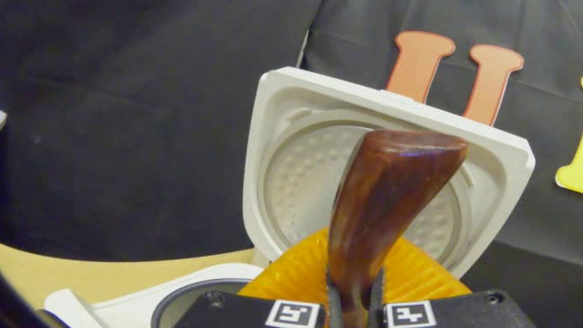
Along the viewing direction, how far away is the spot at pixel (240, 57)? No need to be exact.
71 cm
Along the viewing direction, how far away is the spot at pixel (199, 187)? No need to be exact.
86 cm
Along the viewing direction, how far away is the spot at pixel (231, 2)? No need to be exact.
64 cm
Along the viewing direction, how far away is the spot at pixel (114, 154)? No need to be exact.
67 cm
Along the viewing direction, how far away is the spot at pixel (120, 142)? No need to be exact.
66 cm
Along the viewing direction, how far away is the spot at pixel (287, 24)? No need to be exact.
64 cm
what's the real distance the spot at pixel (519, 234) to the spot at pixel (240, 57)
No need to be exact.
84 cm
